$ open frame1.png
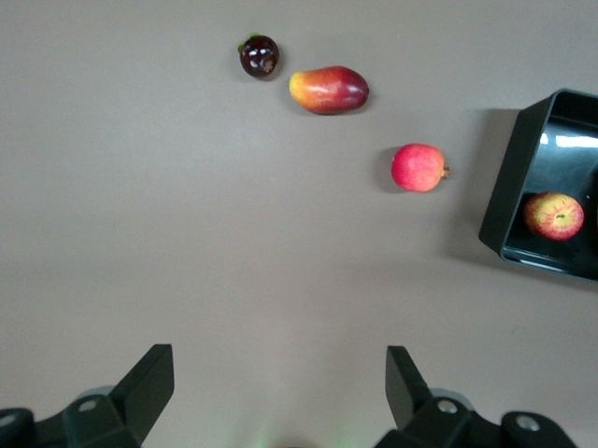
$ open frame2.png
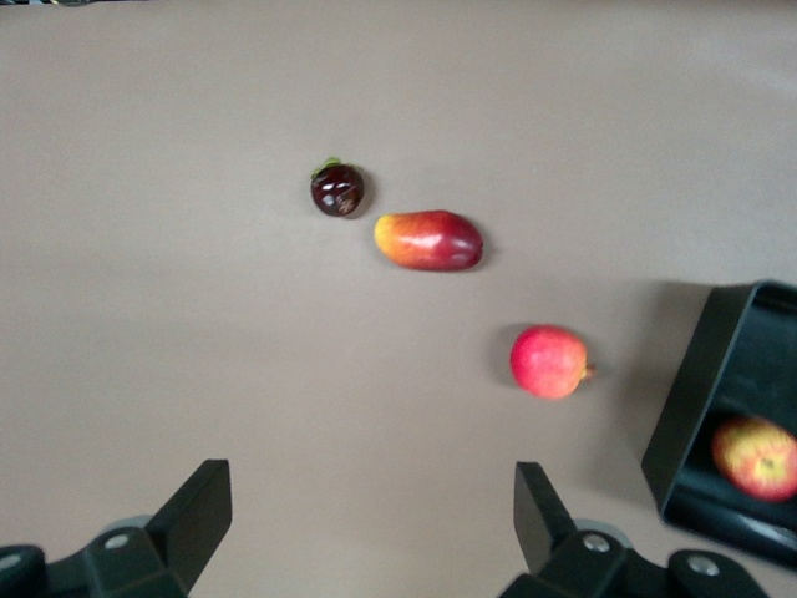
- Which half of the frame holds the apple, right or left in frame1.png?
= right
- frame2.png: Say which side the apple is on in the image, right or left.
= right
